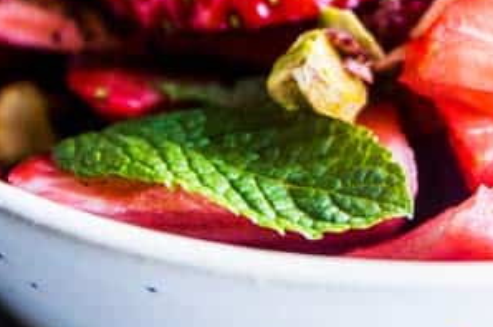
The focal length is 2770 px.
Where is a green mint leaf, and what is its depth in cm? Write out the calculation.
Position in the image: (255, 164)
Opposite edges: (60, 144), (407, 187)
Span in pixels = √((407 - 60)² + (187 - 144)²) = 350 px
Real span ≈ 3.3 cm
Depth = focal length · real span / span in pixels = 2770 · 3.3 / 350 = 26.1 cm
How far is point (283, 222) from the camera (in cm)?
25.5
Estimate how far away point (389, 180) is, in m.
0.26
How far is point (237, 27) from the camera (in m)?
0.28
